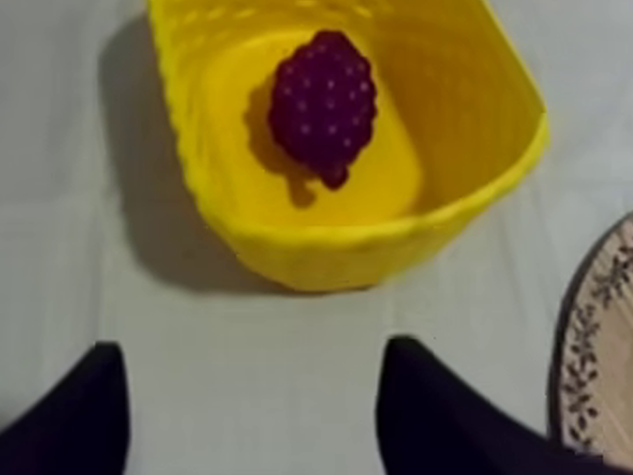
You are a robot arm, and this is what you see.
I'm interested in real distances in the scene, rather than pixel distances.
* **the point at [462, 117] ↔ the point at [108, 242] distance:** 23.6 cm
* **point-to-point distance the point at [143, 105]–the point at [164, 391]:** 20.3 cm
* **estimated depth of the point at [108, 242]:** 41.6 cm
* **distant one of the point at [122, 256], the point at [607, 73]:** The point at [607, 73]
